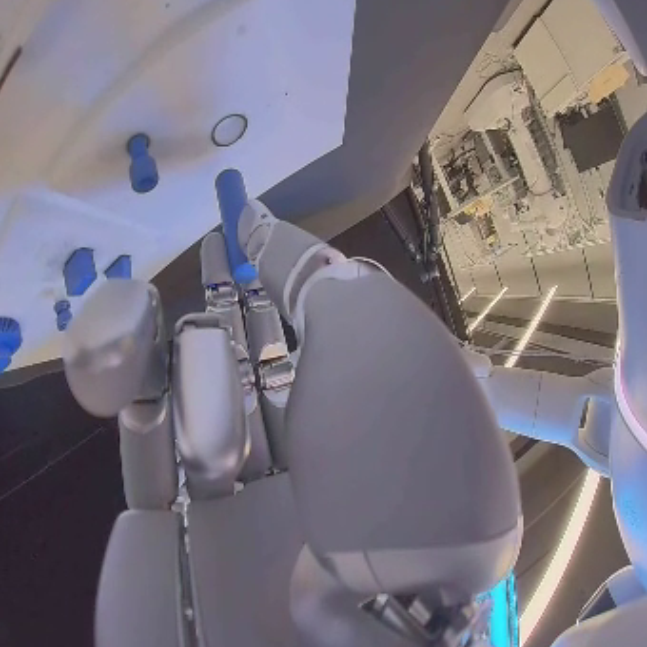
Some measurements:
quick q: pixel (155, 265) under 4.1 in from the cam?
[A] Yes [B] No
B
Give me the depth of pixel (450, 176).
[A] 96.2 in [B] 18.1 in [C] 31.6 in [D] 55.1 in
A
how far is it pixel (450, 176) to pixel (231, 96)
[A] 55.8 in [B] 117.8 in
B
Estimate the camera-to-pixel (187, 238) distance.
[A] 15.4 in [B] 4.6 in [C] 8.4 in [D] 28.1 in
C
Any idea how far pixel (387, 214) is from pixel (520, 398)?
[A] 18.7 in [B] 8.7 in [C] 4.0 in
A
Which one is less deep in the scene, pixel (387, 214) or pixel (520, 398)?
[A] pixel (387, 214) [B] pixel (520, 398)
B
